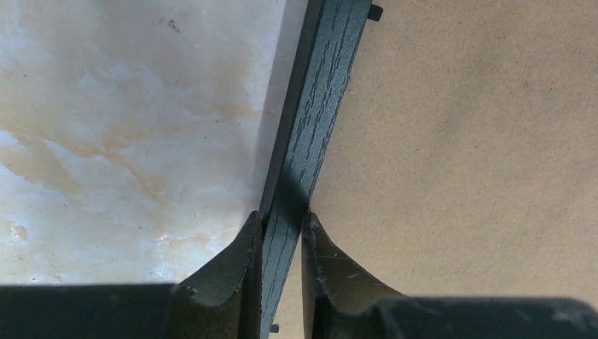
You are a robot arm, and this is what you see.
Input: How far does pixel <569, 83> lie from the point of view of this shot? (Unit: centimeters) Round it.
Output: 15 centimeters
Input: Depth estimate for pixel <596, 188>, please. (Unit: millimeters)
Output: 187 millimeters
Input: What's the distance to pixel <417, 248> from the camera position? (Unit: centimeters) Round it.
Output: 18 centimeters
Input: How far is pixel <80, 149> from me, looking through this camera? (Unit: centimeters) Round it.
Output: 12 centimeters
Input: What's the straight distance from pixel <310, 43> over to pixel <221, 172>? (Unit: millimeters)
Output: 59 millimeters
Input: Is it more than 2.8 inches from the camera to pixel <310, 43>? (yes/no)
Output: yes
